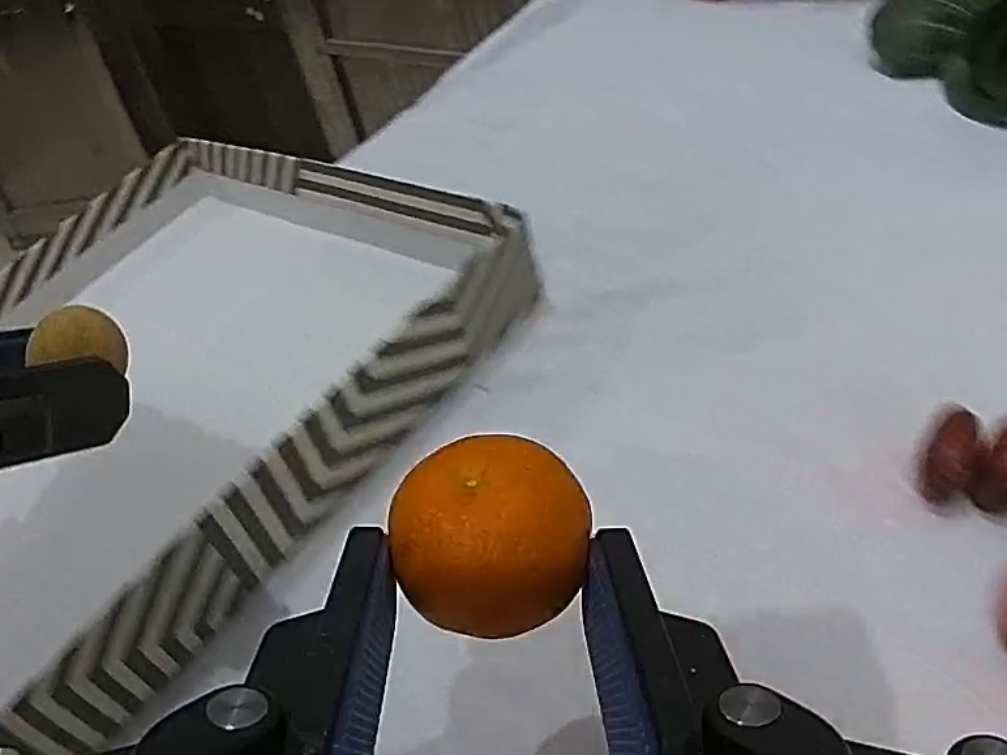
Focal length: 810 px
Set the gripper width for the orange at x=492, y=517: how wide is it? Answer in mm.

About 30 millimetres

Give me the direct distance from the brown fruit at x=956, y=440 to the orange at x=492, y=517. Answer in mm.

About 147 millimetres

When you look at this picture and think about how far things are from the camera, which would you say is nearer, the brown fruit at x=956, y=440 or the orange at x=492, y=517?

The orange

